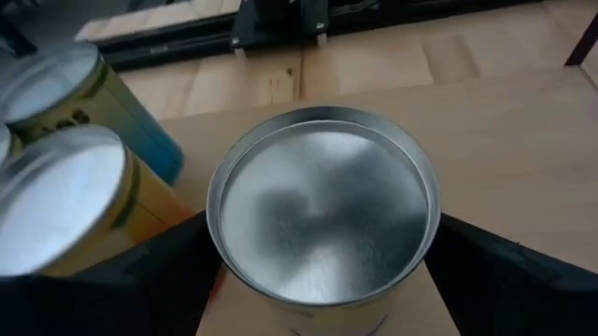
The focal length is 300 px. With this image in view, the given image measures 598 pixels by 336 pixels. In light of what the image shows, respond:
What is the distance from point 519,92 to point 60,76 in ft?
0.970

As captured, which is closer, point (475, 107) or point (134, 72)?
point (475, 107)

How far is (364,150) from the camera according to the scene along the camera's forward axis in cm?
10.4

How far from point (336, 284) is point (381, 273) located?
13mm

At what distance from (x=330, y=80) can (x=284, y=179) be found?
0.837 ft

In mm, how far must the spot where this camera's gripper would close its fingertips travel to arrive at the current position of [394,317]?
80

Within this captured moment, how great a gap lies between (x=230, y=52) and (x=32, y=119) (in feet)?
0.940

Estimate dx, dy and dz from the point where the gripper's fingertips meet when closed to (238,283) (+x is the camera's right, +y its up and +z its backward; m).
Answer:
(-0.047, -0.048, -0.069)

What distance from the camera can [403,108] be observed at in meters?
0.228

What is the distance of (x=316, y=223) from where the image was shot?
94 millimetres

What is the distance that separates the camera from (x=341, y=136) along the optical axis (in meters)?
0.109

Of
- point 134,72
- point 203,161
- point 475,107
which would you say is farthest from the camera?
point 134,72

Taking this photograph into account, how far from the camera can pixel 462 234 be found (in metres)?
0.085

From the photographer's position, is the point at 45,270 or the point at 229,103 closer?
the point at 45,270

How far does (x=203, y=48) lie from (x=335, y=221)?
0.388m

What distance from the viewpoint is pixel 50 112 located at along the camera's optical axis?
6.11 inches

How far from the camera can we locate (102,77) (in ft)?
0.561

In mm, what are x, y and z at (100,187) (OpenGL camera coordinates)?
(-75, -6, -112)

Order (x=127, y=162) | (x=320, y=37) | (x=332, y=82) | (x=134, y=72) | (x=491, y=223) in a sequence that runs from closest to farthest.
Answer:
1. (x=127, y=162)
2. (x=491, y=223)
3. (x=332, y=82)
4. (x=320, y=37)
5. (x=134, y=72)

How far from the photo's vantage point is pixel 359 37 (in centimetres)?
36.7

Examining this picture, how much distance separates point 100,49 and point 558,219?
23.07 inches

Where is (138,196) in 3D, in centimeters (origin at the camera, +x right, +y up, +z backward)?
(-6.4, -1.0, -11.8)

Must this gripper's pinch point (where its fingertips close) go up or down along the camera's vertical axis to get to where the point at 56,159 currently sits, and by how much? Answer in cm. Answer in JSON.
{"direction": "up", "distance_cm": 2.4}

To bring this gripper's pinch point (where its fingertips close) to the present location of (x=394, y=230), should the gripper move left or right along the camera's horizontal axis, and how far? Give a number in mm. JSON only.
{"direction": "right", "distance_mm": 17}

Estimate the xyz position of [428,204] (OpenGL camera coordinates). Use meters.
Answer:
(0.038, -0.010, -0.089)

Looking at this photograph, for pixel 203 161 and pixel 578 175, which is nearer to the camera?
pixel 578 175

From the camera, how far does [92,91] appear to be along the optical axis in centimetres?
16.5
